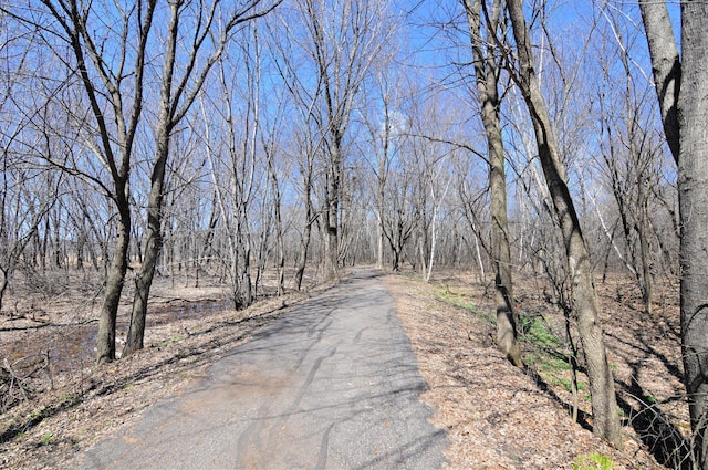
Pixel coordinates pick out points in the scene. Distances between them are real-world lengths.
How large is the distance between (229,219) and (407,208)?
52.2 feet

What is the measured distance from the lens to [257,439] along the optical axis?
3324 mm

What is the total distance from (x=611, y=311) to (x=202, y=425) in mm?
12373

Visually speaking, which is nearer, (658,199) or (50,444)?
(50,444)

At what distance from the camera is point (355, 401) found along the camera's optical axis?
407 cm

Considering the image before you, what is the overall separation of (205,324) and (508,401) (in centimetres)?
740

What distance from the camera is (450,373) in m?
5.06

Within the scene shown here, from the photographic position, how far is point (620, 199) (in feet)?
36.6

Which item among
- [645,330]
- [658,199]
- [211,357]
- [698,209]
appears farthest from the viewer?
[658,199]

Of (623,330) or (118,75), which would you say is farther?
(623,330)

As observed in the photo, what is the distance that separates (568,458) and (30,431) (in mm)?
5159

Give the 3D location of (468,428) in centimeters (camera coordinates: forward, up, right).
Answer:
(357, -186, 110)

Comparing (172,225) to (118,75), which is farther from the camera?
(172,225)

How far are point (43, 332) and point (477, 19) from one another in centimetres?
1289

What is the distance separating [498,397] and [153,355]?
5215 mm

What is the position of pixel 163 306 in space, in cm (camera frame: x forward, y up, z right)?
(1476, -285, -757)

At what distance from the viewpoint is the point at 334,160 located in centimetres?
1609

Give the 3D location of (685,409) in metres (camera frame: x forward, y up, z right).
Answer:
(5.18, -2.43, 4.62)

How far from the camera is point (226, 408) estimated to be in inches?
154

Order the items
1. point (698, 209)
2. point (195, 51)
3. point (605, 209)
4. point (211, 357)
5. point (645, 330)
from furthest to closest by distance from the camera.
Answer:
point (605, 209) > point (645, 330) > point (195, 51) > point (211, 357) > point (698, 209)

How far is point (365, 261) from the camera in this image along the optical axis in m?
56.6

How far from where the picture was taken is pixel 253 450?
10.4 ft

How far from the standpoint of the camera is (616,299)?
523 inches
